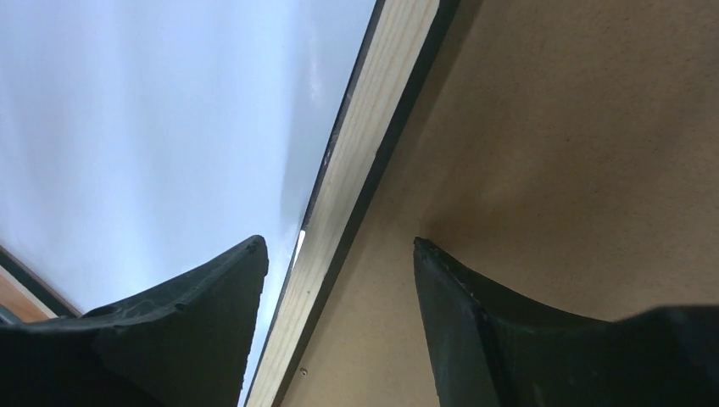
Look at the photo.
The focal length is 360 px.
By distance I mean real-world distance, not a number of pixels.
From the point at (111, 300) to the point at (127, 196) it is 5.0 in.
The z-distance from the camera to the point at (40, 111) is 9.3 in.
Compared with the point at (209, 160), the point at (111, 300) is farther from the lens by 4.6 in.
